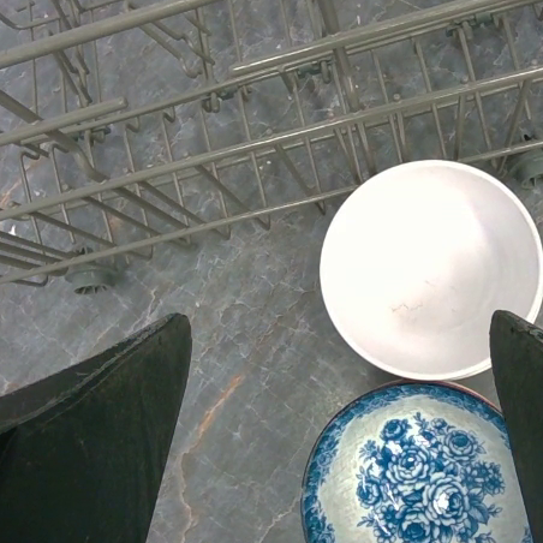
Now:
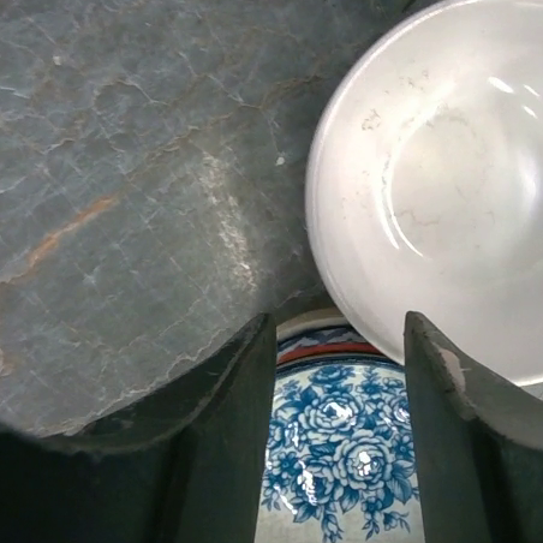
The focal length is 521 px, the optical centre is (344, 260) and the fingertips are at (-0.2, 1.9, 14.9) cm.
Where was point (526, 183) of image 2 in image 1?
[464, 261]
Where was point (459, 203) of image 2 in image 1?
[430, 289]
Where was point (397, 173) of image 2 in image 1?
[386, 285]
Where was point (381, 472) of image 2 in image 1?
[462, 505]
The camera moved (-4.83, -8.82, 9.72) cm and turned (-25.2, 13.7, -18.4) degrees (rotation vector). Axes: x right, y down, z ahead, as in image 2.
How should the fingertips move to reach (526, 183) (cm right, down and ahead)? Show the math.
In image 1: (464, 261)
Lens distortion: small
Without the rotation = (464, 261) rotated by (25.2, -13.7, 18.4) degrees = (374, 44)
Shift in x = 374 - 526 = -152 px
Pixels from centre = 374 - 344 = 30 px
Depth = (focal length * move right - pixels from centre * move ahead) / shift = (521 * (-4.83) - 30 * 9.72) / (-152) = (-2516.43 - 291.6) / (-152) = -2808.03 / (-152) = 18.5 cm
Right of the camera = (x - centre x) * depth / focal length = (526 - 344) * 18.5 / 521 = 6.5 cm
Down from the camera = (y - centre y) * depth / focal length = (183 - 260) * 18.5 / 521 = -2.7 cm
Offset = (right, down, depth) - fingertips = (6.5, -2.7, 18.5) - (-0.2, 1.9, 14.9) = (6.7, -4.6, 3.6) cm
Between the fingers? no
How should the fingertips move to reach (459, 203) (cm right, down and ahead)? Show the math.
In image 1: (430, 289)
Lens distortion: small
Without the rotation = (430, 289) rotated by (25.2, -13.7, 18.4) degrees = (331, 61)
Shift in y = 61 - 203 = -142 px
Pixels from centre = 61 - 260 = -199 px
Depth = (focal length * move down - pixels from centre * move ahead) / shift = (521 * (-8.82) - (-199) * 9.72) / (-142) = (-4595.22 - (-1934.28)) / (-142) = -2660.94 / (-142) = 18.7 cm
Right of the camera = (x - centre x) * depth / focal length = (459 - 344) * 18.7 / 521 = 4.1 cm
Down from the camera = (y - centre y) * depth / focal length = (203 - 260) * 18.7 / 521 = -2.0 cm
Offset = (right, down, depth) - fingertips = (4.1, -2.0, 18.7) - (-0.2, 1.9, 14.9) = (4.3, -3.9, 3.8) cm
Between the fingers? no
